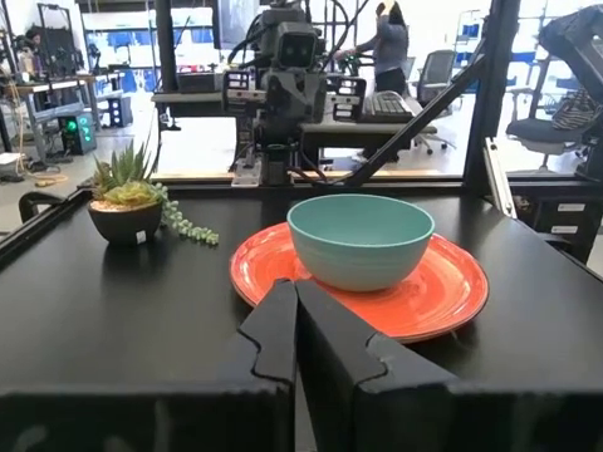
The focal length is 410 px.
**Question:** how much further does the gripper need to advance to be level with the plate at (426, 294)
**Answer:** About 27.4 cm.

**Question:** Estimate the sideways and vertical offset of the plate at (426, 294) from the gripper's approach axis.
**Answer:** Move 16.0 cm right and 15.0 cm down.

